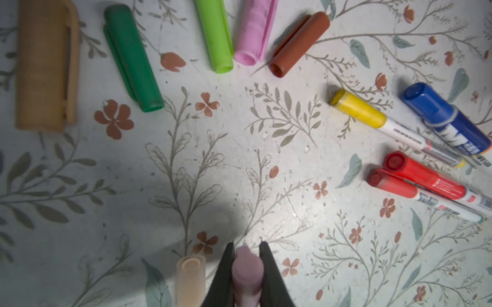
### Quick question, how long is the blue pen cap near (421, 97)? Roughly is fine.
roughly 4 cm

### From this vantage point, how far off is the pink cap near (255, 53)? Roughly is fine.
roughly 9 cm

